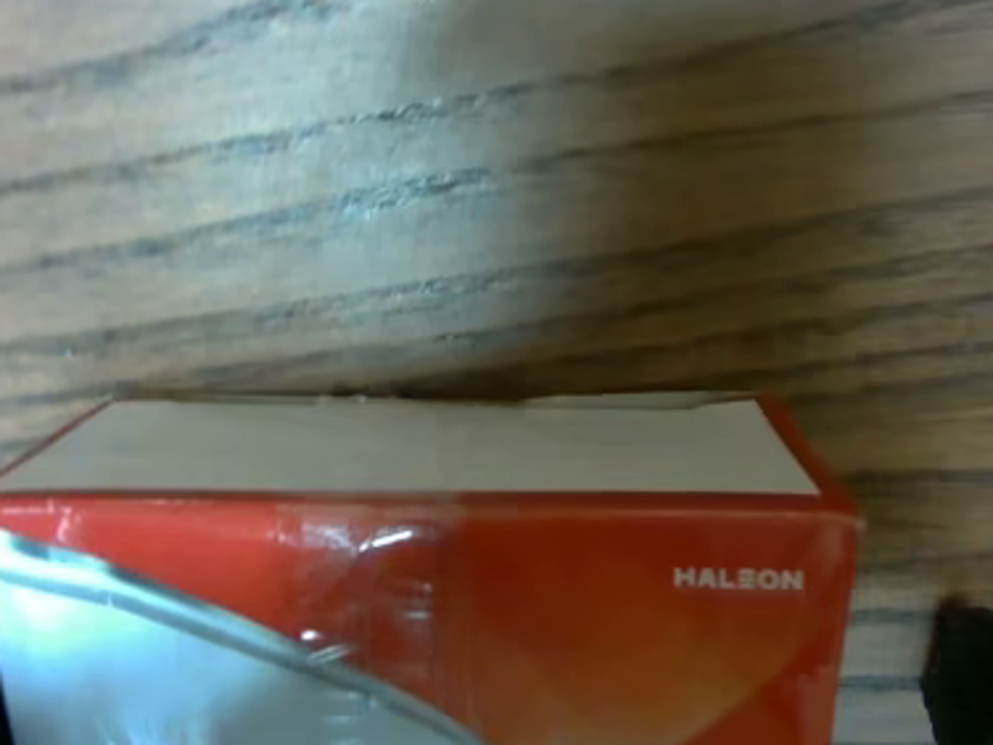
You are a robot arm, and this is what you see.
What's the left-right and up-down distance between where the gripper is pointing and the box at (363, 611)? left by 1.1 cm; up by 2.5 cm
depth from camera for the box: approximately 6.6 cm
